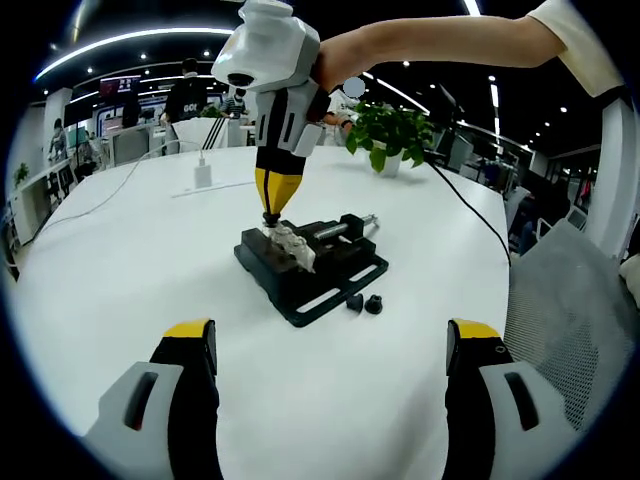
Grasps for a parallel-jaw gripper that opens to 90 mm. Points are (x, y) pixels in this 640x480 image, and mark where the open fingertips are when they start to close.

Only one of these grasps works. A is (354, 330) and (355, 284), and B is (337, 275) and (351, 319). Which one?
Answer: A

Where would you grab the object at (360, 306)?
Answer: [[363, 320], [368, 294]]

